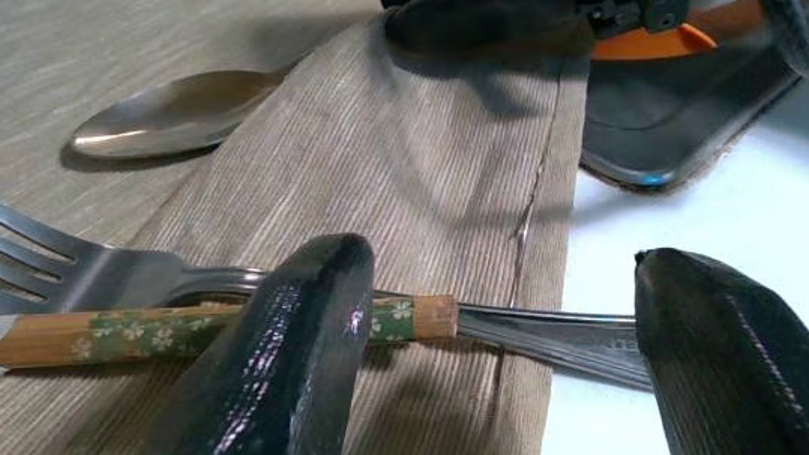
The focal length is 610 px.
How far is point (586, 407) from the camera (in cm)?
14.1
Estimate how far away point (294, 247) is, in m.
0.159
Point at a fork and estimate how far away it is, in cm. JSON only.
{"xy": [83, 274], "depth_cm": 14.8}
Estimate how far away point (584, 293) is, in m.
0.163
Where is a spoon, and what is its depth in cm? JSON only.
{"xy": [186, 114], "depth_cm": 20.2}
